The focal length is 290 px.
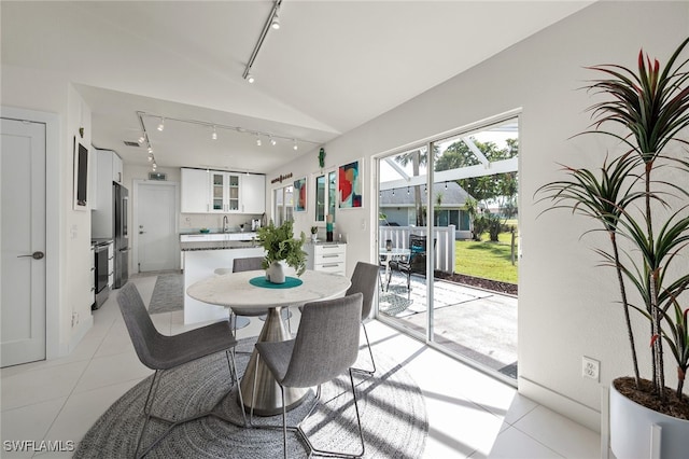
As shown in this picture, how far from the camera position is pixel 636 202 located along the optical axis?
1543 millimetres

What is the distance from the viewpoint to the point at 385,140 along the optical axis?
3340mm

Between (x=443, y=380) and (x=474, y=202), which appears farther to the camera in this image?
(x=474, y=202)

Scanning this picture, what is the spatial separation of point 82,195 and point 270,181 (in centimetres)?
436

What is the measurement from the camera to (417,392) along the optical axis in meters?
2.05

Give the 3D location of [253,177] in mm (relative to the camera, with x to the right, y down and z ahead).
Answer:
(-2304, -1322, 7281)

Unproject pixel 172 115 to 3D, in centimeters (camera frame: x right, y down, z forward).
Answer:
(-198, -131, 332)

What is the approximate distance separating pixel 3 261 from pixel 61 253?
0.36 meters

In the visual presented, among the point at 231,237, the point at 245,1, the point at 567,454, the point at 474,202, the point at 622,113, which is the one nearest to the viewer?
the point at 622,113

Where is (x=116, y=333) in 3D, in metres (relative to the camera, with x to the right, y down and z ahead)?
(-2.43, 1.11, 3.06)

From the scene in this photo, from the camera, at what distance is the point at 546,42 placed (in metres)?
1.89

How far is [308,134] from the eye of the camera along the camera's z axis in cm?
402

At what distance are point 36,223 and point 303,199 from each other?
3.51 metres

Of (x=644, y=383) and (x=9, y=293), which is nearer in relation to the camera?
(x=644, y=383)

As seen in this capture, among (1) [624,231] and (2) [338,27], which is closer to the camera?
(1) [624,231]

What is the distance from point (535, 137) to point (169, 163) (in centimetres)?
660

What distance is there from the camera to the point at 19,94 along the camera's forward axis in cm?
241

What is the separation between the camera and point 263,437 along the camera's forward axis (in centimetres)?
160

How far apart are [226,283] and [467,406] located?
1826 mm

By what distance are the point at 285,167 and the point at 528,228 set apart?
16.5 feet

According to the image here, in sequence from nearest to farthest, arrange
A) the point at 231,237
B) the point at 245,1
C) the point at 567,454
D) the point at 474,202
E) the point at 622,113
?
the point at 622,113, the point at 567,454, the point at 245,1, the point at 474,202, the point at 231,237

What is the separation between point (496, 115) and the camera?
7.21 ft

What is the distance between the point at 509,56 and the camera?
210 centimetres
